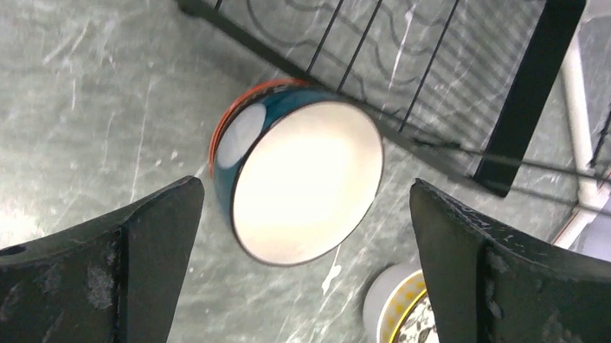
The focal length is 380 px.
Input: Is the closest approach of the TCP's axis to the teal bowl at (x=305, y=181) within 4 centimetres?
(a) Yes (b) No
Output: b
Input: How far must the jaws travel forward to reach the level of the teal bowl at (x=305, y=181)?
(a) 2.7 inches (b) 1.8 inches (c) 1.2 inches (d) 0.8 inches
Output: b
